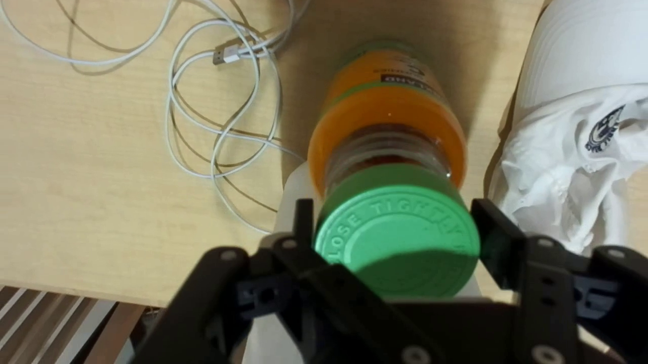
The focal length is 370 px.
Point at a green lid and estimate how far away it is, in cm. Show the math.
Pixel: (397, 230)
Edges: (336, 187), (471, 274)
Apparent size = sqrt((471 - 336)**2 + (274 - 187)**2) = 161 px
Actual size ~ 6.5 cm
Distance from the camera = focal length * actual size / apparent size = 370 * 6.5 / 161 = 14.9 cm
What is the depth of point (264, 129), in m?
0.37
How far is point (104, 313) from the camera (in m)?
0.81
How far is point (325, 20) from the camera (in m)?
0.31
